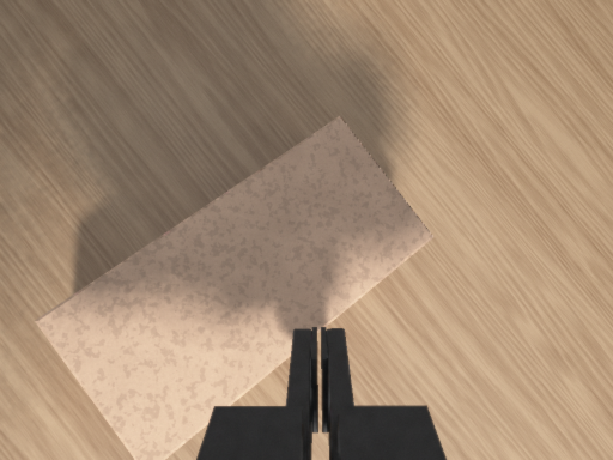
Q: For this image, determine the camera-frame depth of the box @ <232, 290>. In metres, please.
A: 0.142
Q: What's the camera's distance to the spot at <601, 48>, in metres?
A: 0.242
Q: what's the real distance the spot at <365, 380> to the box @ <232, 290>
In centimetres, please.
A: 7.2
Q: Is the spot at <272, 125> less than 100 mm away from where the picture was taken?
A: No.
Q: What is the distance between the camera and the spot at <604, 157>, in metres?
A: 0.228
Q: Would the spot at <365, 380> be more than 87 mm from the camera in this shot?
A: Yes.
